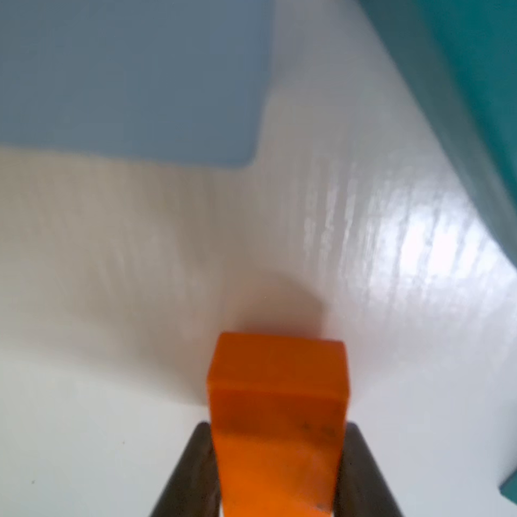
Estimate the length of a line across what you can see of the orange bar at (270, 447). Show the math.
Real size ≈ 2.7 cm
Endpoints: (215, 447), (341, 447)
Apparent size = 341 − 215 = 126 px
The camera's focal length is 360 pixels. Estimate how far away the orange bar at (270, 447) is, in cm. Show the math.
Depth = focal length × real size / apparent size = 360 × 2.7 / 126 = 7.7 cm
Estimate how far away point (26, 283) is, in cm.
8.1
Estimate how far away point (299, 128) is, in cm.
6.2
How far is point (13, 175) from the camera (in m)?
0.07
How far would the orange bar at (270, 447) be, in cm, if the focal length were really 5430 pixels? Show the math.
Depth = focal length × real size / apparent size = 5430 × 2.7 / 126 = 116.4 cm
